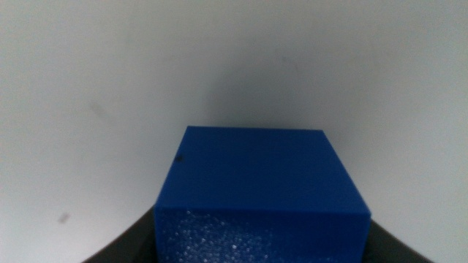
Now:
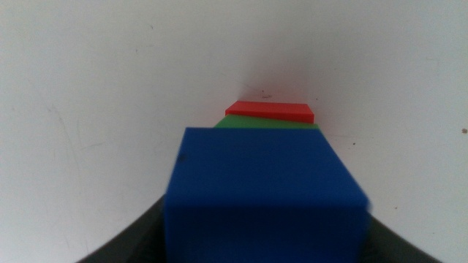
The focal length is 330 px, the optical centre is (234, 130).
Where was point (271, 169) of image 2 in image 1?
on the gripper
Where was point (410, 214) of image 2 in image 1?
out of view
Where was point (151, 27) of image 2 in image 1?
out of view
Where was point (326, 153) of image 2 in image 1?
on the gripper
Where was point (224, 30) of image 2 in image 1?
out of view
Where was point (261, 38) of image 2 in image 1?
out of view
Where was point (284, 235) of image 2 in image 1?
moved
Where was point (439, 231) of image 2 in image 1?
out of view
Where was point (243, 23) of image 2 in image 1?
out of view
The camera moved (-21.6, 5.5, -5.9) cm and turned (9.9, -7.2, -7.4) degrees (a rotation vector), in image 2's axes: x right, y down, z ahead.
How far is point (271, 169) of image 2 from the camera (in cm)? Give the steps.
Same point in image 1: it moves with the camera, so can't triangulate
Depth ≈ 10.2 cm
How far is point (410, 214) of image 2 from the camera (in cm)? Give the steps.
Same point in image 1: out of view, so can't triangulate
Depth ≈ 24.6 cm
